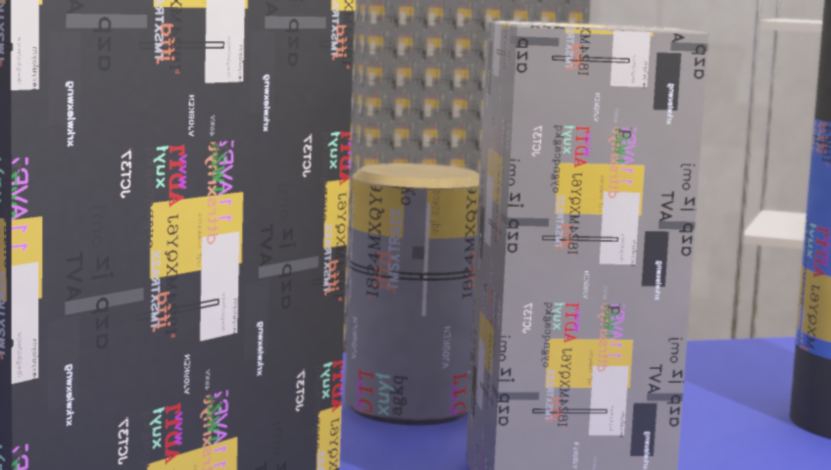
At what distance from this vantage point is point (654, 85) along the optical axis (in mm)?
602

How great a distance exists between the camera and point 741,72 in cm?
373.6

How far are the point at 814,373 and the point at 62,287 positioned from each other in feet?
1.323

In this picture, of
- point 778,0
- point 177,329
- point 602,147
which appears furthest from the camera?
point 778,0

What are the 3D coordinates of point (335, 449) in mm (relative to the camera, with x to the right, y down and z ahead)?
(-34, 91, 646)

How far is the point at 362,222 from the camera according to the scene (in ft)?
2.424

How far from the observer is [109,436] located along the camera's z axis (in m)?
0.539

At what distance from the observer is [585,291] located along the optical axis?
61.2 cm

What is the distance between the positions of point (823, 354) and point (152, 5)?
392mm

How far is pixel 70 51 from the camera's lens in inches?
19.77

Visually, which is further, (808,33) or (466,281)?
(808,33)

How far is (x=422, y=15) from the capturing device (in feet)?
12.126

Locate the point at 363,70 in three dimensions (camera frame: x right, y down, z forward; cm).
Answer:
(-12.9, -40.5, 373.9)

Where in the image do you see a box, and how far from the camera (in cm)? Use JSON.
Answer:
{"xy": [584, 245], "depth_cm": 60.9}

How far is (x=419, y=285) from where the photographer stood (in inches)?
28.74

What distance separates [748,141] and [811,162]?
1376 mm

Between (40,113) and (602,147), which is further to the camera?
(602,147)

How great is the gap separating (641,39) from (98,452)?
0.852 feet
